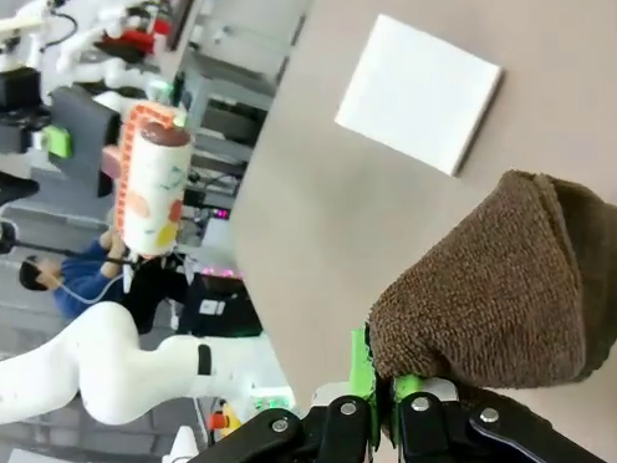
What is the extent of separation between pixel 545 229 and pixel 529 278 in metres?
0.01

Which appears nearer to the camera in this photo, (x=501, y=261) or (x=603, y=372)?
(x=501, y=261)

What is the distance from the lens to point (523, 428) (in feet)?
0.28

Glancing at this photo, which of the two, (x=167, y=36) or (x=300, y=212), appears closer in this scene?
(x=300, y=212)

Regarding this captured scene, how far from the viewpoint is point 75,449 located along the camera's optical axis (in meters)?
2.73

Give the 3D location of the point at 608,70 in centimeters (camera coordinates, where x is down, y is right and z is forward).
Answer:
(-11.4, 21.7, 26.3)

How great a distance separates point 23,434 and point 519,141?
3220 mm

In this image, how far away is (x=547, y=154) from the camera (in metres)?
0.31

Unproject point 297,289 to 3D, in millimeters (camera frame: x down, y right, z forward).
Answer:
(75, -14, 587)

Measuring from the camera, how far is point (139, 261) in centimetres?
214.9

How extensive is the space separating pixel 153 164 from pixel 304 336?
1.058 feet

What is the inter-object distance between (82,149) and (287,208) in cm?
33.9

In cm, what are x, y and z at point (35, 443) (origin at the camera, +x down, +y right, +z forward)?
(145.2, -183.5, 245.3)

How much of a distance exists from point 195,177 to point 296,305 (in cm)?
163.5

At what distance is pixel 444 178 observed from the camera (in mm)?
397

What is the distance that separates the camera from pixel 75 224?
4487 mm

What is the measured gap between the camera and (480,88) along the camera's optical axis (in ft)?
1.17

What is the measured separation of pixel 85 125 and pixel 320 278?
31.9 cm

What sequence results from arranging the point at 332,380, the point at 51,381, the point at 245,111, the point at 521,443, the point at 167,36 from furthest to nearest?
the point at 245,111
the point at 167,36
the point at 51,381
the point at 332,380
the point at 521,443

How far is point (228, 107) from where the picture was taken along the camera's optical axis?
97.65 inches

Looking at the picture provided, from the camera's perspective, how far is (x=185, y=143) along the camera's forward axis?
31.3 cm

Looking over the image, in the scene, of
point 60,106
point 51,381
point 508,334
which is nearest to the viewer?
point 508,334

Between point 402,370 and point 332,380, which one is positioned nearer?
point 402,370
